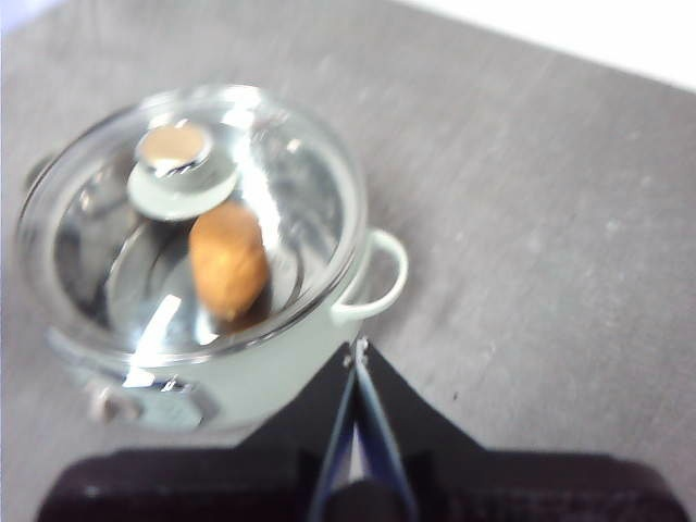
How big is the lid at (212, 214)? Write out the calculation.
Actual size ≈ 23.3 cm
Opposite edges: (37, 302), (344, 149)
Size in the image = √((344 − 37)² + (302 − 149)²) = 343 px
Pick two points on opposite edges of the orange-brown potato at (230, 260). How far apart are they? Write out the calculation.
Actual size ≈ 5.3 cm
Opposite edges: (193, 269), (264, 253)
Size in the image = √((264 − 193)² + (269 − 253)²) = 73 px
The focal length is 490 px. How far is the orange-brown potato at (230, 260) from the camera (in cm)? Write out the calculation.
Distance from the camera = focal length × actual size ÷ size in the image = 490 × 5.3 ÷ 73 = 35.6 cm
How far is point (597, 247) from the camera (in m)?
0.493
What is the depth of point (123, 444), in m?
0.389
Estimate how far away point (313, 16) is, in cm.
73.1
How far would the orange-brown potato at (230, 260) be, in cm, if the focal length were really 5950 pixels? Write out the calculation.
Distance from the camera = focal length × actual size ÷ size in the image = 5950 × 5.3 ÷ 73 = 432.0 cm
